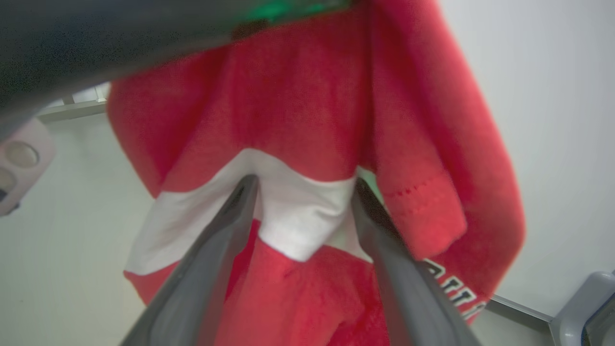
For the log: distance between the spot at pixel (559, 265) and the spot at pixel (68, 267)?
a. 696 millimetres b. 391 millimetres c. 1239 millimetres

c

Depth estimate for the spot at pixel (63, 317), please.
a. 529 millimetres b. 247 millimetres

a

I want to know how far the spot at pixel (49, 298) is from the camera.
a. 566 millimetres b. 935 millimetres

a

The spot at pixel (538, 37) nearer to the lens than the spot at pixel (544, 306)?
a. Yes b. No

a

